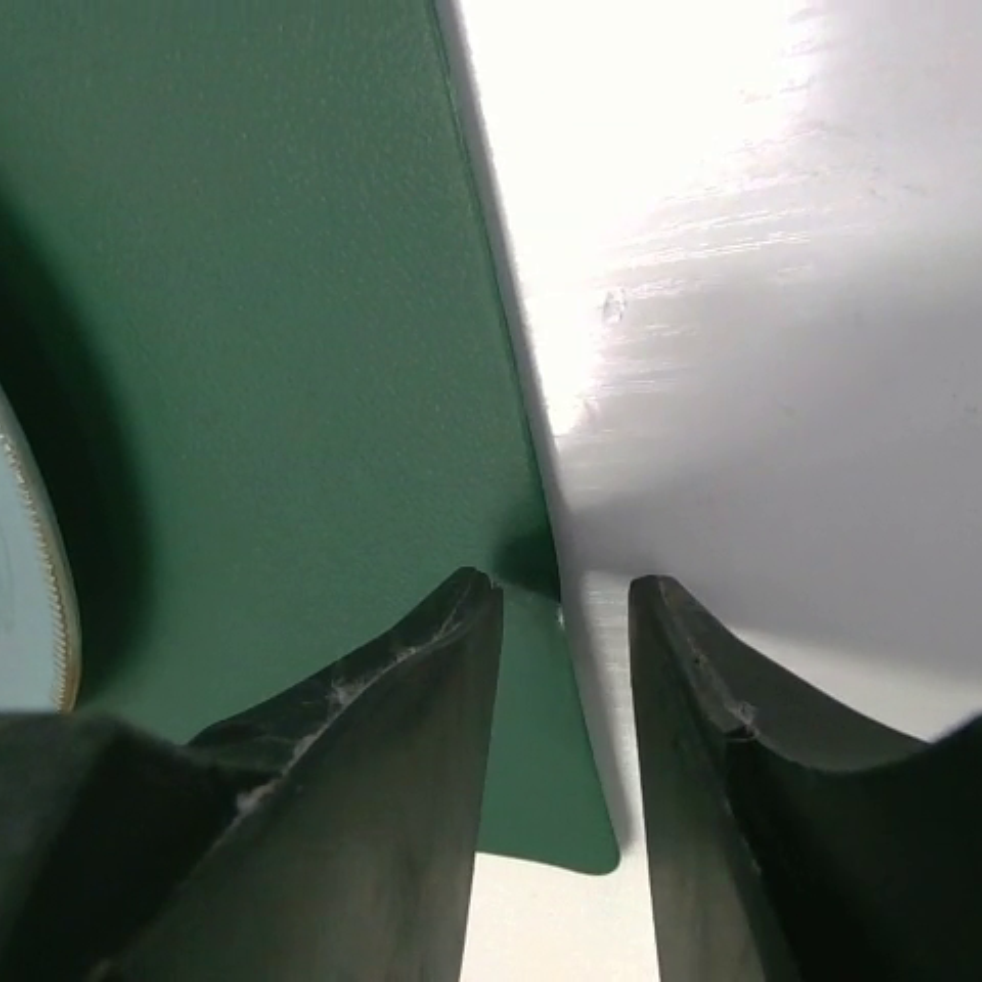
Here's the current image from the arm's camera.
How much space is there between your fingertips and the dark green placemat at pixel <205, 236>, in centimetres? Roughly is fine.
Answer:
9
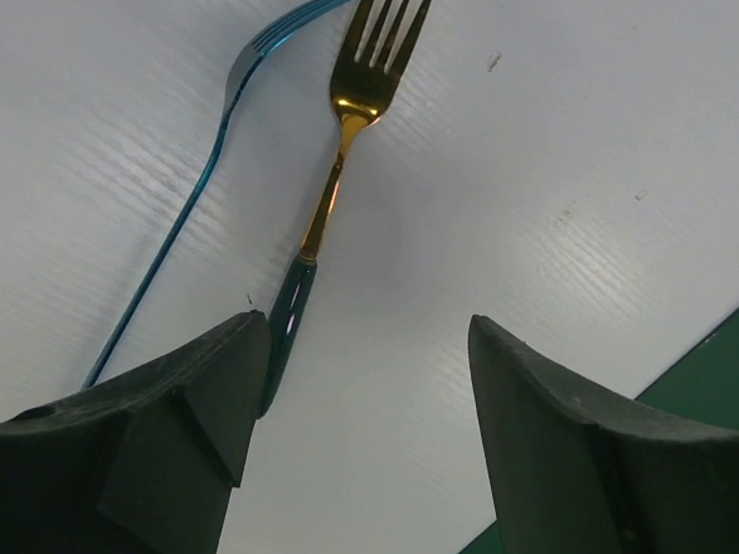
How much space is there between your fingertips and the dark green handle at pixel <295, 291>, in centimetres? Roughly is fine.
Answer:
6
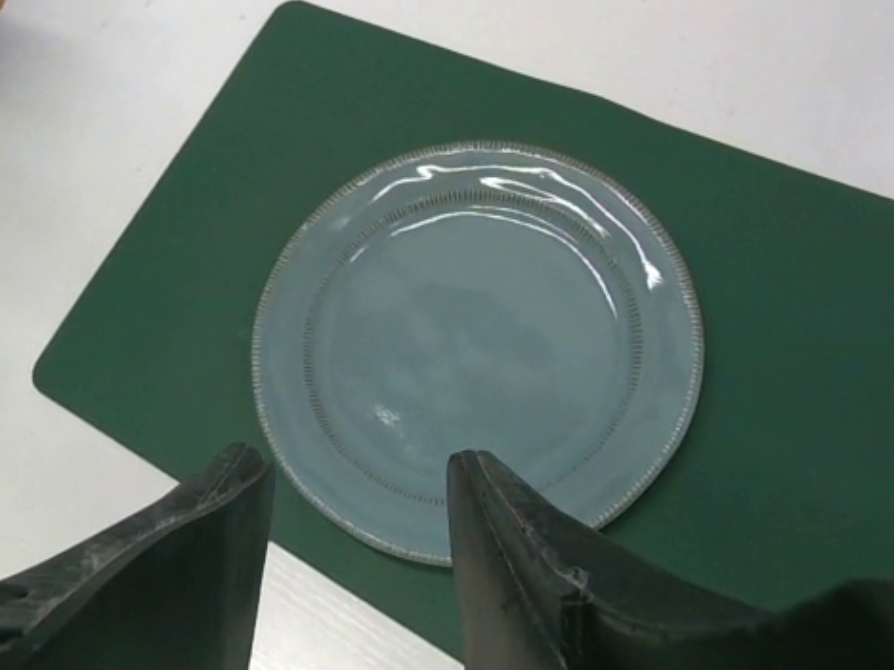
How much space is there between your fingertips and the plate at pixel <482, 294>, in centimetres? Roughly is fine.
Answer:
25
